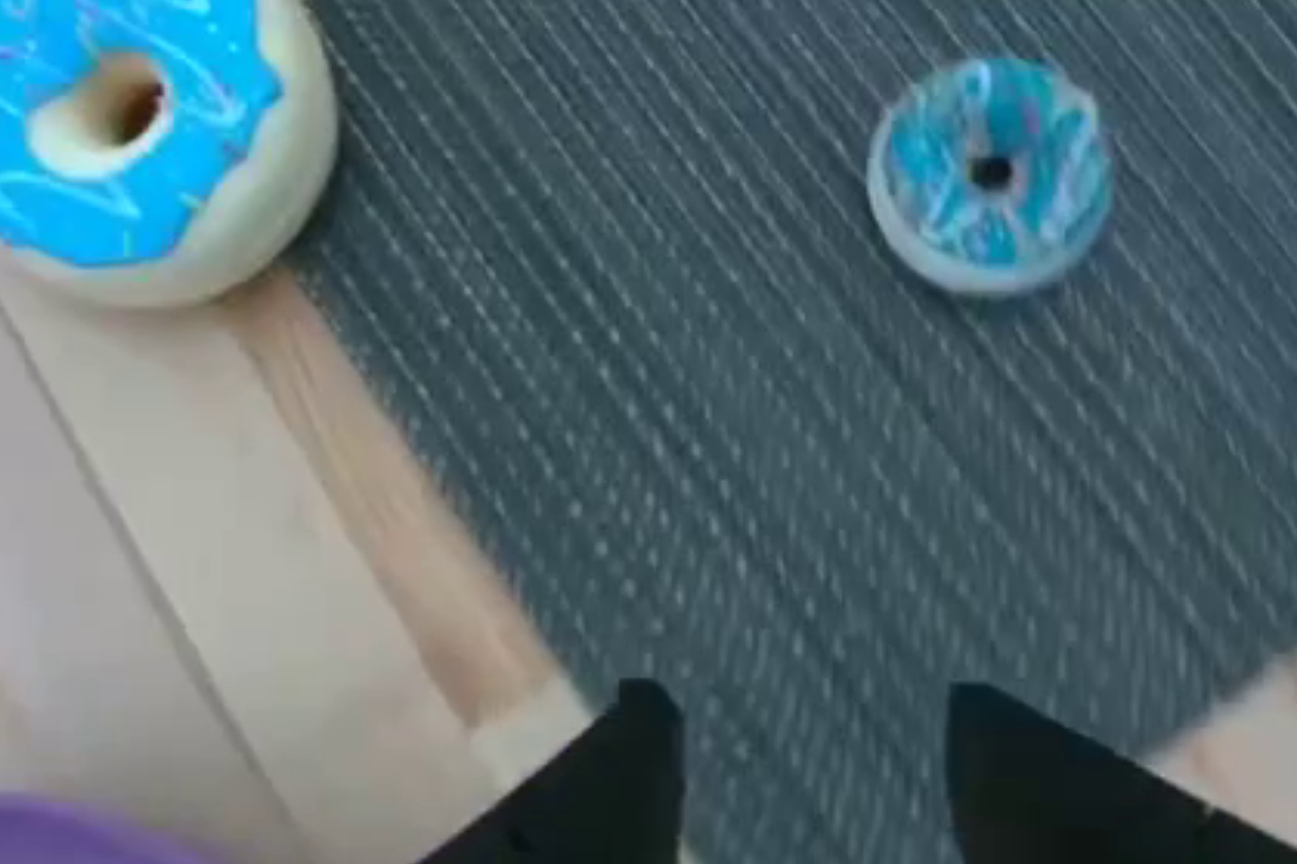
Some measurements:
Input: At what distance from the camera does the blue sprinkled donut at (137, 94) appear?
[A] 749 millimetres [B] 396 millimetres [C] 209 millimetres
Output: [C]
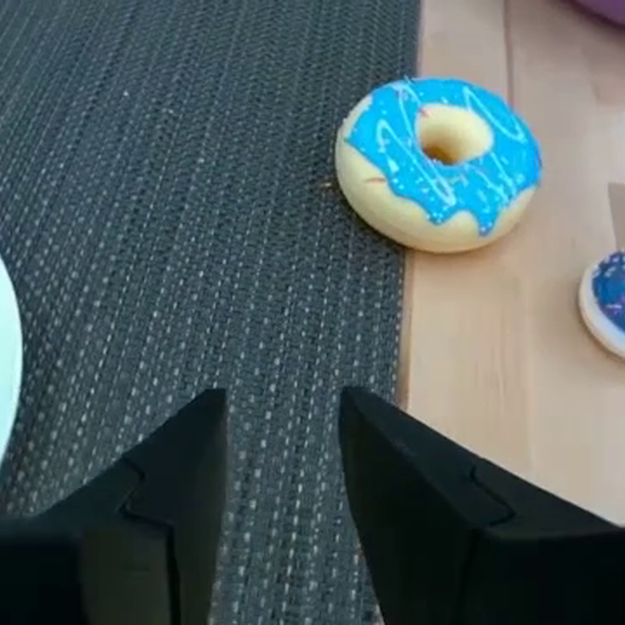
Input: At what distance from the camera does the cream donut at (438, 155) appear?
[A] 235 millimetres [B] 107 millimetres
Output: [A]
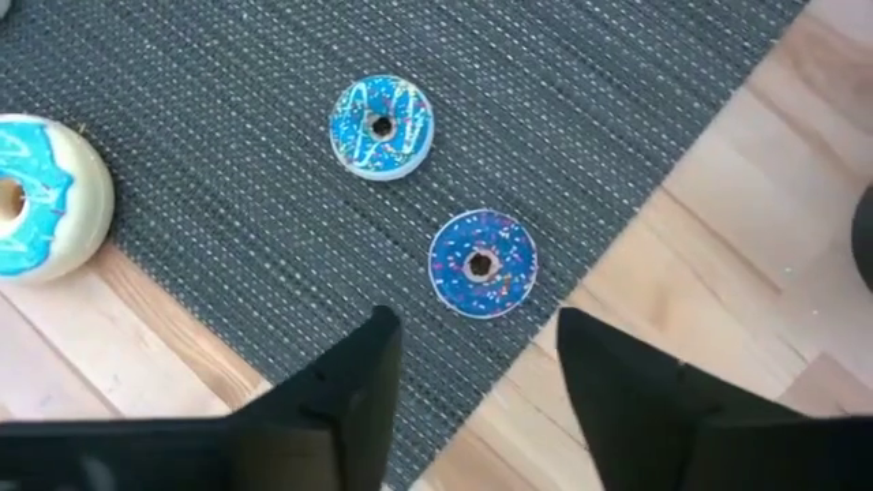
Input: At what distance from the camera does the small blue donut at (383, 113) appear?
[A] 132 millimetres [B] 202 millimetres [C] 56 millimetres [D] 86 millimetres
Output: [B]
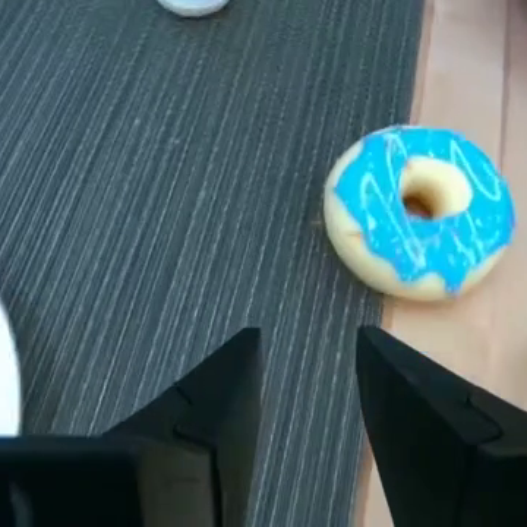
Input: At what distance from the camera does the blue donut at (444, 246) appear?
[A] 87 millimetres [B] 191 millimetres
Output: [B]
